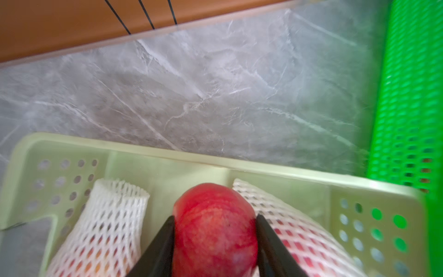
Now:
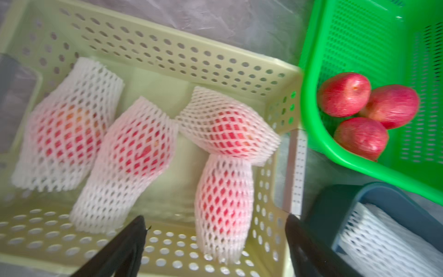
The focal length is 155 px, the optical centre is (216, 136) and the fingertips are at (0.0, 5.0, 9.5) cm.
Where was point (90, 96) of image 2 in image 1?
[109, 241]
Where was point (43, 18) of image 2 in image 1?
[48, 155]
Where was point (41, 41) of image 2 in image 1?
[50, 179]
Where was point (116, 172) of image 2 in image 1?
out of view
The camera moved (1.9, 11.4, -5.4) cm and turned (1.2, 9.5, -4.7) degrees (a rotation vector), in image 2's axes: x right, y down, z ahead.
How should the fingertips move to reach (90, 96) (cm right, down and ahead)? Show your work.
Same point in image 1: (109, 241)
Lens distortion: small
Corrected for the turn = (109, 241) rotated by (-1.2, -9.5, 4.7) degrees = (53, 251)
Parallax in y = 251 - 96 = 155 px
Pixels from centre = 251 - 136 = 115 px
Depth = (focal length · move down - pixels from centre · move ahead) / parallax = (155 · 11.4 - 115 · (-5.4)) / 155 = (1767 - (-621)) / 155 = 2388 / 155 = 15.4 cm
Right of the camera ≈ -12.6 cm
Down from the camera ≈ -3.7 cm
From the fingertips = (right, down, depth) - fingertips = (-12.6, -3.7, 15.4) - (0.0, 5.0, 9.5) = (-12.6, -8.7, 5.9) cm
If I closed now, would that point be between the fingertips? no
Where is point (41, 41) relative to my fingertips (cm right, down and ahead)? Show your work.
Same point in image 1: (50, 179)
Lens distortion: small
Corrected for the turn = (50, 179) rotated by (-1.2, -9.5, 4.7) degrees = (-24, 175)
Parallax in y = 175 - 41 = 134 px
Pixels from centre = 175 - 136 = 39 px
Depth = (focal length · move down - pixels from centre · move ahead) / parallax = (155 · 11.4 - 39 · (-5.4)) / 134 = (1767 - (-210.6)) / 134 = 1977.6 / 134 = 14.8 cm
Right of the camera ≈ -16.8 cm
Down from the camera ≈ -8.5 cm
From the fingertips = (right, down, depth) - fingertips = (-16.8, -8.5, 14.8) - (0.0, 5.0, 9.5) = (-16.8, -13.5, 5.3) cm
If I closed now, would that point be between the fingertips? no
